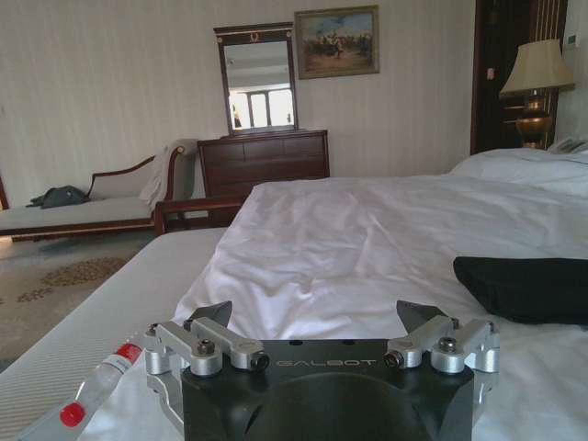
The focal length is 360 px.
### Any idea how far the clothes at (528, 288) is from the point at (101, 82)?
Approximately 4.02 m.

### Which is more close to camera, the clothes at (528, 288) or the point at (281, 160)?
The clothes at (528, 288), by the look of it.

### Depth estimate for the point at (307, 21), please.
Approximately 3.46 m.

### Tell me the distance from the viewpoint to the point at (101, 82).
I'd say 3.50 m.

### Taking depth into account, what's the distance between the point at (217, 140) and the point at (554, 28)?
Just about 2.69 m.

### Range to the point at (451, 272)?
Its depth is about 0.64 m.

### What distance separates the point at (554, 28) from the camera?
Its depth is about 2.55 m.

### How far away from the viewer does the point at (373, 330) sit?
The camera is 0.45 m from the point at (373, 330).

